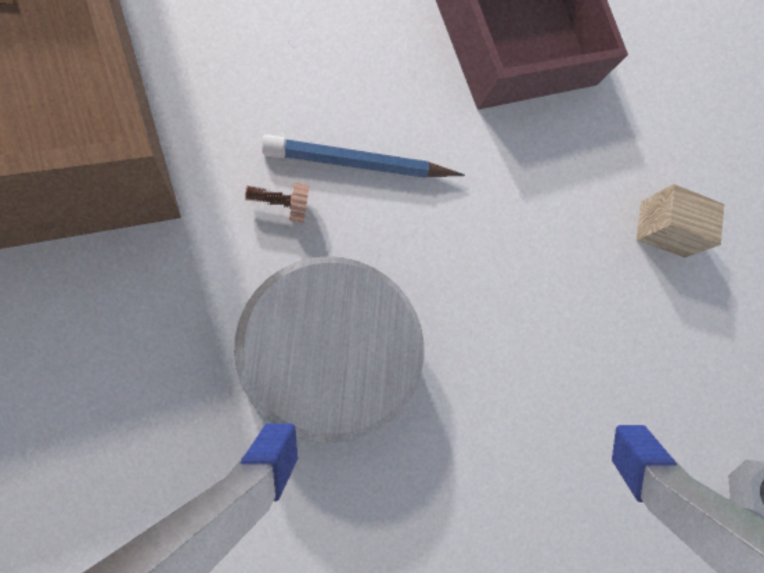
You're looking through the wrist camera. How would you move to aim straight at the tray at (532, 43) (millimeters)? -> About 57 mm to the right and 160 mm up.
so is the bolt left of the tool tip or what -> Yes
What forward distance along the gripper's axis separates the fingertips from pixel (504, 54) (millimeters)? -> Close to 210 mm.
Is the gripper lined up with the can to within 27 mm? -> No
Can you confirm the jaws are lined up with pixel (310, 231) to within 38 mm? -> No
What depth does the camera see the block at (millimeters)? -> Looks like 307 mm.
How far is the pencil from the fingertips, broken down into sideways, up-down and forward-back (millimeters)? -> Estimate: 49 mm to the left, 89 mm up and 142 mm forward.
